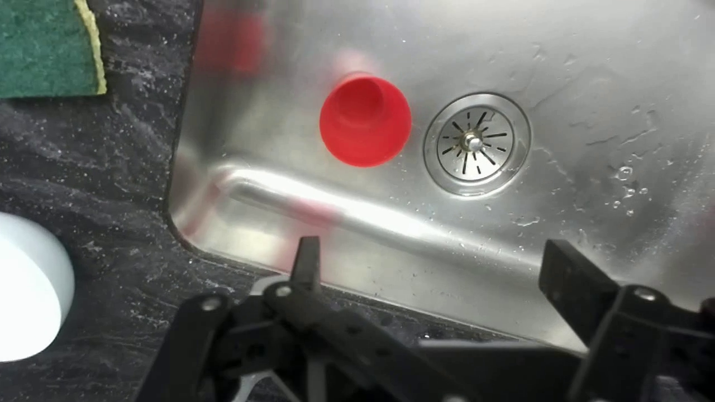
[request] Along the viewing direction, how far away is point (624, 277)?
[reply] About 50.0 cm
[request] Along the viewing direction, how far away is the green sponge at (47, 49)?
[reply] About 24.1 cm
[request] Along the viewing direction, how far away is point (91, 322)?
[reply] About 35.1 cm
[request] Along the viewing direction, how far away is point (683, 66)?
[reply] About 39.7 cm
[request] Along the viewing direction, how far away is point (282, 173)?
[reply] About 43.6 cm
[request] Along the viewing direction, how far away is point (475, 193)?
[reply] About 45.9 cm
